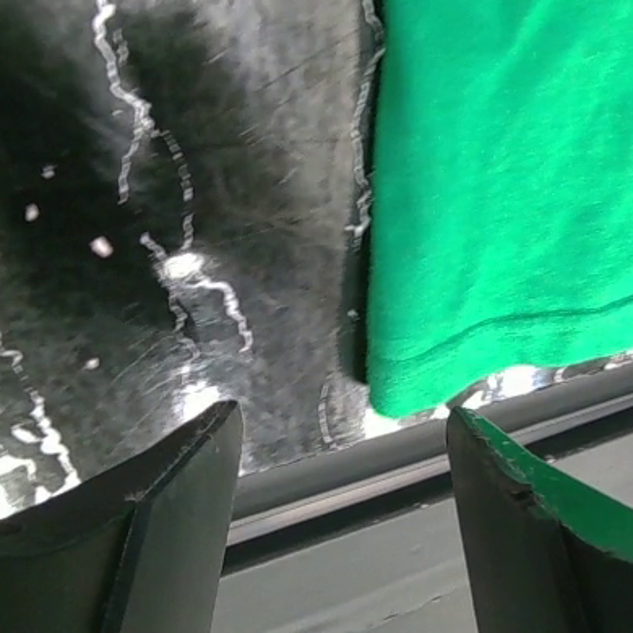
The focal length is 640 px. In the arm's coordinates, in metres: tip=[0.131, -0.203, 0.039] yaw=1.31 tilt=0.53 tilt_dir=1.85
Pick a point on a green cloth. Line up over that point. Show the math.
Green cloth: pixel (617, 130)
Where the gripper would land: (290, 351)
Error right in the image ≈ 0.094 m
Error up in the image ≈ 0.053 m
Image right, in the arm's axes = (cos(yaw), sin(yaw)) = (cos(1.31), sin(1.31)) = (0.258, 0.966)
Image up, in the arm's axes = (-sin(yaw), cos(yaw)) = (-0.966, 0.258)
Move = error right × image right + error up × image up = 0.094 × (0.258, 0.966) + 0.053 × (-0.966, 0.258) = (-0.027, 0.104) m
Target = tip + move = (0.131, -0.203) + (-0.027, 0.104) = (0.104, -0.099) m
Distance to move = √((-0.027)² + 0.104²) = 0.107 m
Lined up to begin with (within 0.02 m)? 0.107 ≥ 0.02, so no
